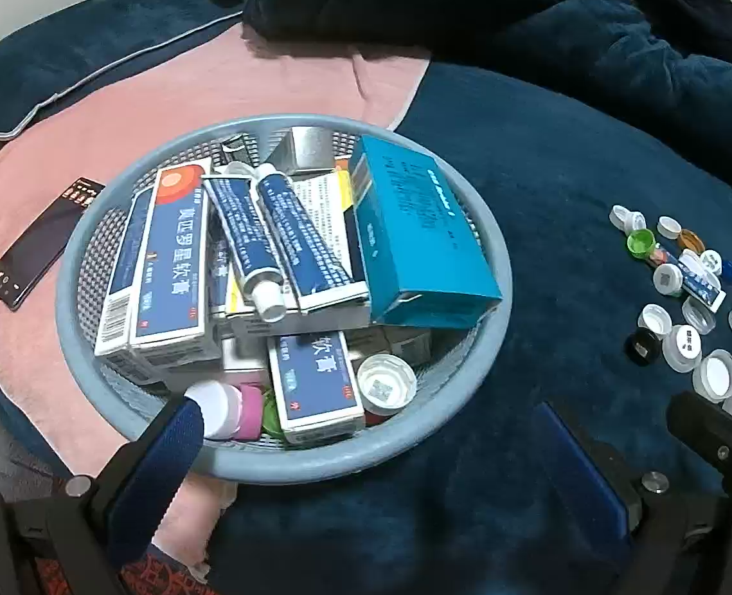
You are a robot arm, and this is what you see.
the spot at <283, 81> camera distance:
50.7 centimeters
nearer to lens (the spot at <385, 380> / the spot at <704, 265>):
the spot at <385, 380>
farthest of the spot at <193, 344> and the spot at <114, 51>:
the spot at <114, 51>
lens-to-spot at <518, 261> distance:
31.1 centimeters
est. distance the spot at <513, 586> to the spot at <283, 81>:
61.8 centimeters
